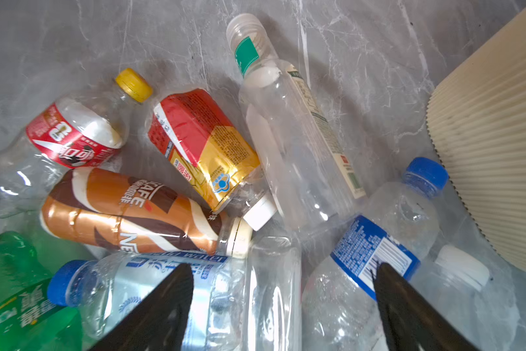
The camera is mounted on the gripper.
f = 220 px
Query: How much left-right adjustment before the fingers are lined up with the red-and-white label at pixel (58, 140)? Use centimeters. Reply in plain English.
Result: The lateral move that lines the hand up with the red-and-white label at pixel (58, 140) is 18.8 cm to the left.
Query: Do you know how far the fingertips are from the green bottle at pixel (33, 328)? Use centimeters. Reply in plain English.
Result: From the fingertips, the distance to the green bottle at pixel (33, 328) comes to 22.3 cm.
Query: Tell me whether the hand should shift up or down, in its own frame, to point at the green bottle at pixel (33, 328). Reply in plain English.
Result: In the gripper's frame, the vertical direction toward the green bottle at pixel (33, 328) is down.
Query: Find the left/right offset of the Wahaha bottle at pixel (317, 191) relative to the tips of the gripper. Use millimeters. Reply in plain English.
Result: Relative to the jaws, the side-to-side position of the Wahaha bottle at pixel (317, 191) is 26 mm to the right.
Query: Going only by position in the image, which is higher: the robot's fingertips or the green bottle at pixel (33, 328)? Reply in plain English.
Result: In the image, the robot's fingertips appear higher than the green bottle at pixel (33, 328).
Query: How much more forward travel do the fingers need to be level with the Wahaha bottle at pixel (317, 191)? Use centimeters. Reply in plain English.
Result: The along-axis distance from the fingertips to the Wahaha bottle at pixel (317, 191) works out to 6.5 cm.
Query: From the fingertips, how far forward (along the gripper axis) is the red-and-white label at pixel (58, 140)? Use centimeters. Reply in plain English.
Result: Moving straight along its axis, the tool tip reaches the level of the red-and-white label at pixel (58, 140) after 10.9 cm.
